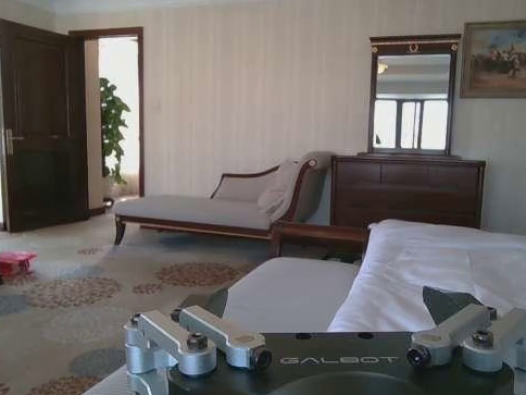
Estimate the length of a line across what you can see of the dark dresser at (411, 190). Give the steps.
Real size ≈ 113.8 cm
Opposite edges: (330, 190), (481, 190)
Size in the image = 481 - 330 = 151 px
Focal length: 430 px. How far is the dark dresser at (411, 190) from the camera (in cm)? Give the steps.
Depth = focal length × real size / size in the image = 430 × 113.8 / 151 = 324.1 cm
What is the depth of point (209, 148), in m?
4.272
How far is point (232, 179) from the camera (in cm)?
412.2
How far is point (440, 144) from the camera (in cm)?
362.1
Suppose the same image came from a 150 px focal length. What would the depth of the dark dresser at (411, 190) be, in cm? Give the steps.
Depth = focal length × real size / size in the image = 150 × 113.8 / 151 = 113.0 cm
